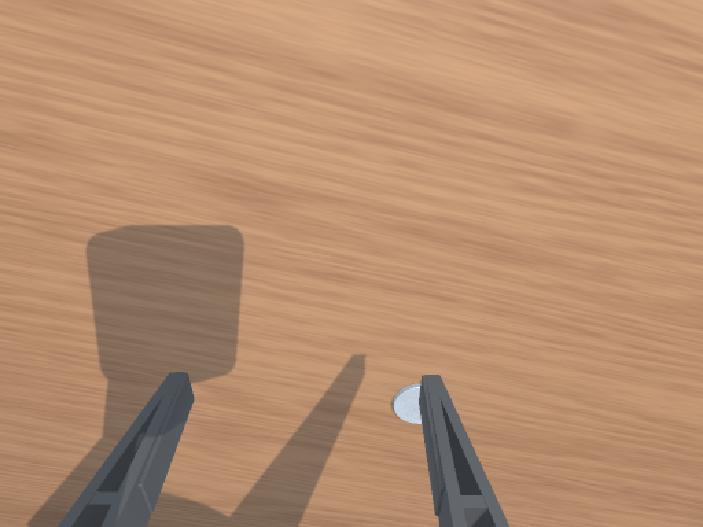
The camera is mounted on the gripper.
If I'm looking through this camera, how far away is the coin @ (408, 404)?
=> approximately 0.157m
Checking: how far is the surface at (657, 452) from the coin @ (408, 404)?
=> approximately 0.096m
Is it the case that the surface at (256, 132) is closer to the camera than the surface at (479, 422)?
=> yes
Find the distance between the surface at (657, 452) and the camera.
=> approximately 0.172m
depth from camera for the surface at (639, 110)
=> approximately 0.106m
